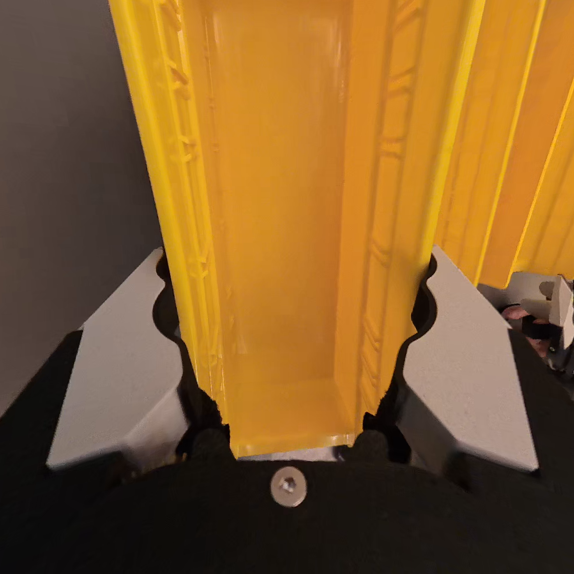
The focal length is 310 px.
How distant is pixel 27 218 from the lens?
0.294 meters

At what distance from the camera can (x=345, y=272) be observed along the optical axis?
207mm

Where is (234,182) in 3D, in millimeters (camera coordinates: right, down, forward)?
(-30, -64, 184)

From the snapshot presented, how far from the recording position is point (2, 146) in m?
0.264

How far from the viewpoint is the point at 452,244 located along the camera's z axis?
0.339 m

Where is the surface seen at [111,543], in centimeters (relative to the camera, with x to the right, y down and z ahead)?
(-2.5, 3.6, 4.8)

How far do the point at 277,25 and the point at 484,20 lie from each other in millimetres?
225

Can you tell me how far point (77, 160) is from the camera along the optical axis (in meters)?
0.280

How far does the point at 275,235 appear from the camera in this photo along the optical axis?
0.203 meters

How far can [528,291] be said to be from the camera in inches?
19.52

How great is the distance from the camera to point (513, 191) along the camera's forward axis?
31.3cm

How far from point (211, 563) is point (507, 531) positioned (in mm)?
42

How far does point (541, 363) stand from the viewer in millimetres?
74

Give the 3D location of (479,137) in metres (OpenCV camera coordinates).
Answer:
(0.182, -0.143, 0.279)

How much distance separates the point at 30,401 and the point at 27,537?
2.8 centimetres
